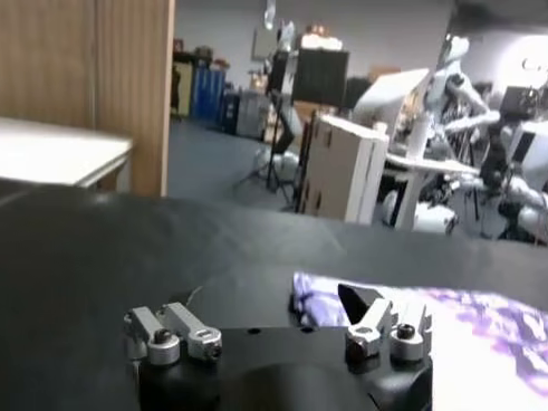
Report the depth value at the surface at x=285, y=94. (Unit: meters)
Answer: 3.27
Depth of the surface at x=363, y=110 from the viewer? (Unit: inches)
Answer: 114
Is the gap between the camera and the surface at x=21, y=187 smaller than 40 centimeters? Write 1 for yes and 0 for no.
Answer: 0
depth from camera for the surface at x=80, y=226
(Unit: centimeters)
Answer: 51
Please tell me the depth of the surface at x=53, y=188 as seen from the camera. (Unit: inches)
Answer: 25
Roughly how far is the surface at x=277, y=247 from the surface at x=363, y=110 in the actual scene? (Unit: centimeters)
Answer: 257
